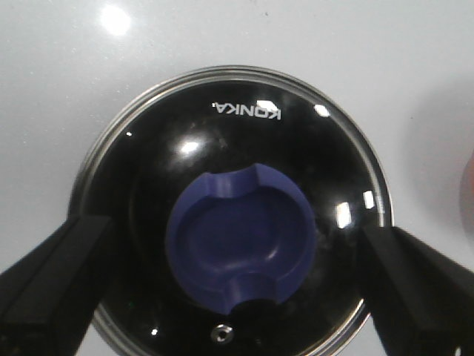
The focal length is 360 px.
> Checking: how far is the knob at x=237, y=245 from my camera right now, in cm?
Roughly 14.8 cm.
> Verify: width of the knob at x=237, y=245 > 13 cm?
no
